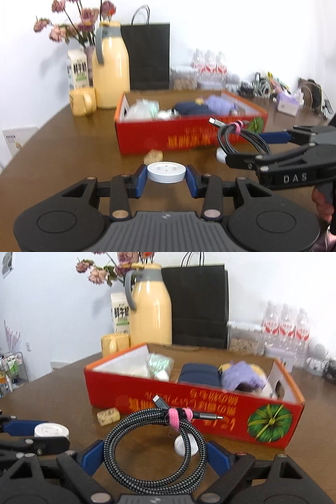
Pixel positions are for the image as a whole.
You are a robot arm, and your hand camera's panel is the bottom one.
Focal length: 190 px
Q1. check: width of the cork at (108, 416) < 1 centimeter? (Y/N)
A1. N

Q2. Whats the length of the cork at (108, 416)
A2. 3.6 centimeters

